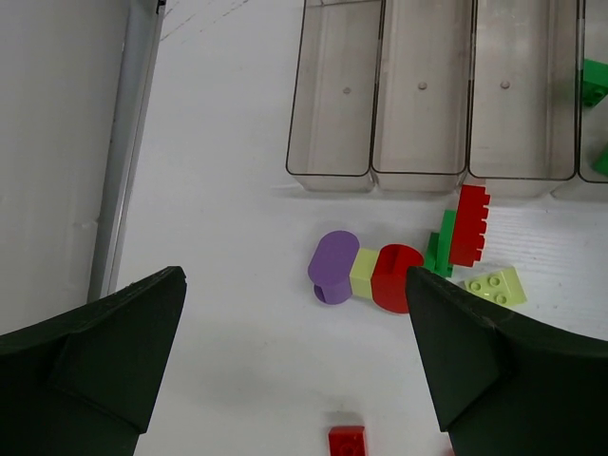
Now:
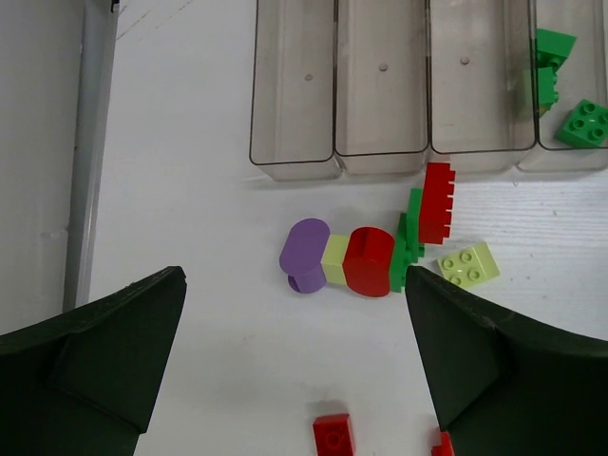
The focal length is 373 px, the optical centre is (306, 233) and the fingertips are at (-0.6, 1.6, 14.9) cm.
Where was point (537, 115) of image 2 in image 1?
[578, 146]
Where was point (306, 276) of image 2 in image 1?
[334, 288]
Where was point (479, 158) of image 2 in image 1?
[515, 184]
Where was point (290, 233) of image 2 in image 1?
[319, 243]
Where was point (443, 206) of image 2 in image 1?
[476, 230]
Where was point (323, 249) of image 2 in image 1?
[352, 262]
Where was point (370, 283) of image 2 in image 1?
[397, 299]
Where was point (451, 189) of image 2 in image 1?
[485, 213]
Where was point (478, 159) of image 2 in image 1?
[514, 185]
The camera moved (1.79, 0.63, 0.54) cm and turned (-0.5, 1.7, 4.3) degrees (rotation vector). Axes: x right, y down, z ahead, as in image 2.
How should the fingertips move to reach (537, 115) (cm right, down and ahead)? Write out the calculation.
Same point in image 1: (578, 146)
Lens distortion: small
With the camera's turn undone = (578, 146) rotated by (0.5, -1.7, -4.3) degrees = (555, 125)
Shift in x = 555 - 537 = 18 px
Pixels from centre = 555 - 306 = 249 px
Depth = (focal length * move right - pixels from centre * move ahead) / shift = (373 * 1.79 - 249 * 0.54) / 18 = (667.67 - 134.46) / 18 = 533.21 / 18 = 29.6 cm
Right of the camera ~ 18.5 cm
Down from the camera ~ -9.5 cm
Offset = (right, down, depth) - fingertips = (18.5, -9.5, 29.6) - (-0.6, 1.6, 14.9) = (19.1, -11.1, 14.7) cm
Between the fingers? no
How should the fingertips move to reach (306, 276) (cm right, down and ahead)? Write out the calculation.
Same point in image 1: (334, 288)
Lens distortion: small
With the camera's turn undone = (334, 288) rotated by (0.5, -1.7, -4.3) degrees = (327, 283)
Shift in x = 327 - 306 = 21 px
Pixels from centre = 327 - 306 = 21 px
Depth = (focal length * move right - pixels from centre * move ahead) / shift = (373 * 1.79 - 21 * 0.54) / 21 = (667.67 - 11.34) / 21 = 656.33 / 21 = 31.3 cm
Right of the camera = (x - centre x) * depth / focal length = (306 - 306) * 31.3 / 373 = 0.0 cm
Down from the camera = (y - centre y) * depth / focal length = (276 - 233) * 31.3 / 373 = 3.6 cm
Offset = (right, down, depth) - fingertips = (0.0, 3.6, 31.3) - (-0.6, 1.6, 14.9) = (0.6, 2.0, 16.4) cm
Between the fingers? no
